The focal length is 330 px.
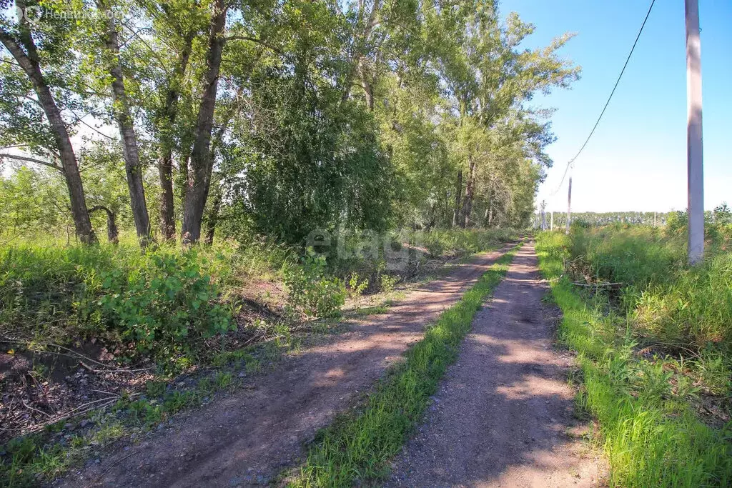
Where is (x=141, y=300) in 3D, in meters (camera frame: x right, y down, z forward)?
(-2.68, 0.67, 4.00)

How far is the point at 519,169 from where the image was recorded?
91.4ft

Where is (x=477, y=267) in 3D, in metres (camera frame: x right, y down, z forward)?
(4.89, 1.04, 14.73)

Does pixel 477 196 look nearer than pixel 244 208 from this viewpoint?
No

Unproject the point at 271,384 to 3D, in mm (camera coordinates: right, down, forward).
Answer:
(-1123, 1674, 4000)

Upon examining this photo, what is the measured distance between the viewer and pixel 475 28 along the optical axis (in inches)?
874

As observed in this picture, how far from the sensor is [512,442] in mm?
3010

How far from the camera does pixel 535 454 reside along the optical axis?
2867 mm

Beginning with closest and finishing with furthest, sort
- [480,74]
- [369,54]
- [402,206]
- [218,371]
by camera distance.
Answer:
1. [218,371]
2. [369,54]
3. [402,206]
4. [480,74]

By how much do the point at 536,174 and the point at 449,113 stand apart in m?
13.9

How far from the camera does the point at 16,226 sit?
785 cm

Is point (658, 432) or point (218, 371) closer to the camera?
point (658, 432)

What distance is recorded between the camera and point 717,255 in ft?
21.1

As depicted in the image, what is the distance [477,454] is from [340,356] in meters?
2.36

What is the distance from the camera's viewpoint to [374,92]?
14297mm

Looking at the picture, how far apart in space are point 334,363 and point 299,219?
5.69m

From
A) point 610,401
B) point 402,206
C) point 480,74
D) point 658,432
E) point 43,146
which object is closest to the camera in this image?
point 658,432

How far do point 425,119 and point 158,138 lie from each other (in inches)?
506

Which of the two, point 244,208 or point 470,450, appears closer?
point 470,450

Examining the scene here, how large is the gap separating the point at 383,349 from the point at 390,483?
2549 millimetres

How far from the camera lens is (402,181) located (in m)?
13.5

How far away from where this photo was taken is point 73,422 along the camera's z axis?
3193mm

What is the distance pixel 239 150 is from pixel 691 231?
10387 millimetres
